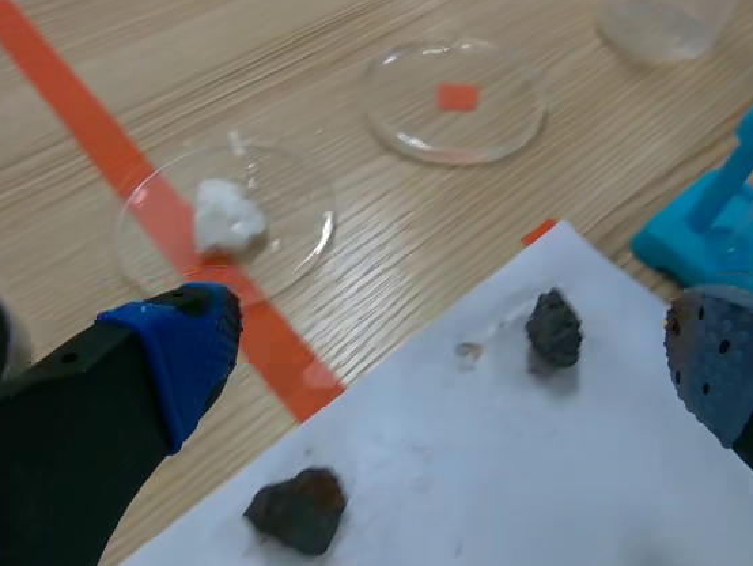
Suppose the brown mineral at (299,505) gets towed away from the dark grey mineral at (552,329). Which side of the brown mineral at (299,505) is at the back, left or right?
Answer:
Right
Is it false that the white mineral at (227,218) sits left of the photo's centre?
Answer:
No
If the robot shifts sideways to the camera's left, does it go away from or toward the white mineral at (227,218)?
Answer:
Toward
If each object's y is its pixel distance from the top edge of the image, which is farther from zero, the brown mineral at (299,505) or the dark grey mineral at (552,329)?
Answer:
The brown mineral
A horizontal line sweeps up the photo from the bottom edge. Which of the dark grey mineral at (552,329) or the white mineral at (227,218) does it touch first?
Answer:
The dark grey mineral
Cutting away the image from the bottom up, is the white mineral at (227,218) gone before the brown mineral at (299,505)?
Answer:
No
